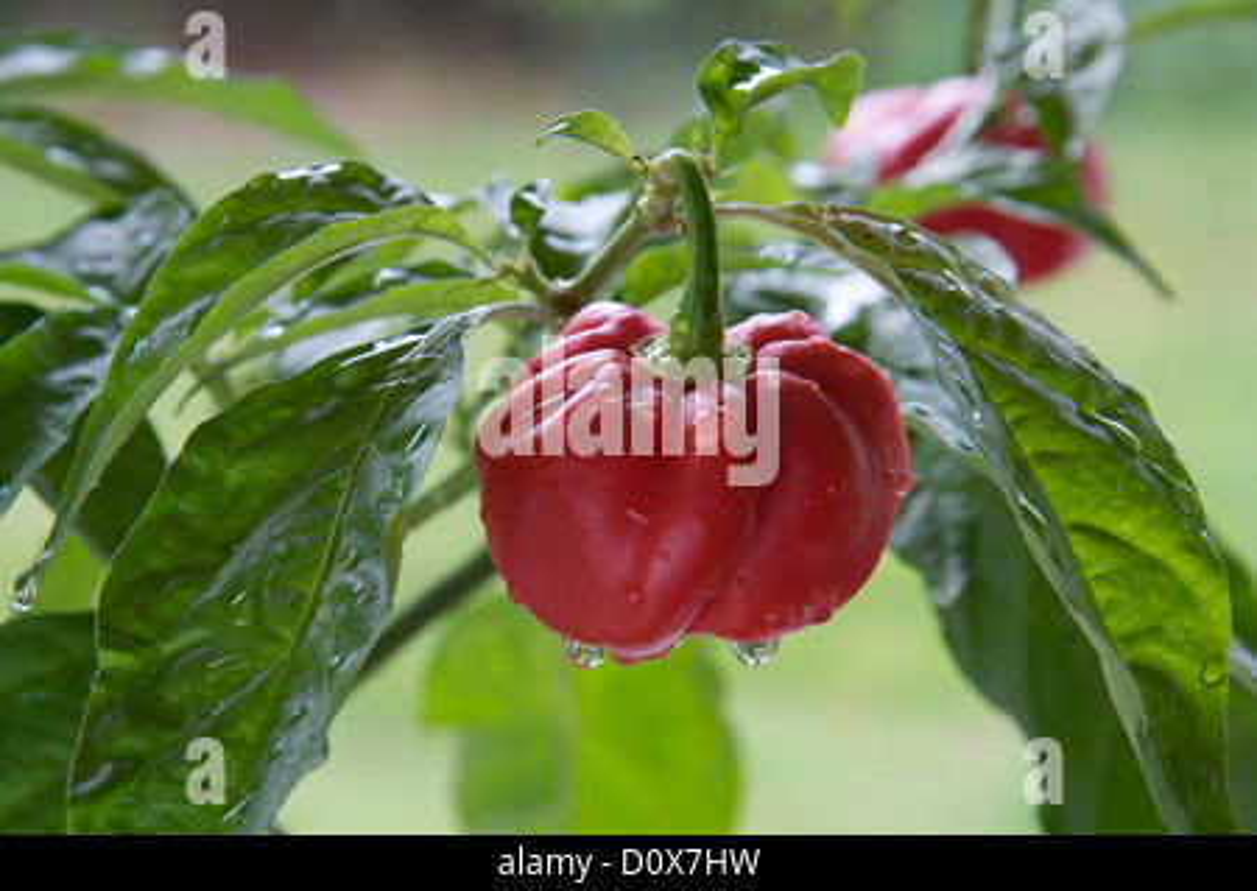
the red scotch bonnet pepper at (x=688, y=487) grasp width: 4.5 centimetres
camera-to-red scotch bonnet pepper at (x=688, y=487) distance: 27.1 centimetres
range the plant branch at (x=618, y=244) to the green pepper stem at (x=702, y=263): 2.3 centimetres
